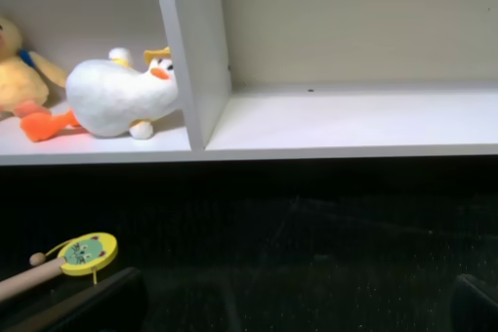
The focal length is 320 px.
Do you need to move left to be aligned with the white bird plush? Write 1 for yes and 0 for no.
1
Quick one: depth of the white bird plush in cm? Reply in plain English.
From the lens, the white bird plush is about 31.1cm away.
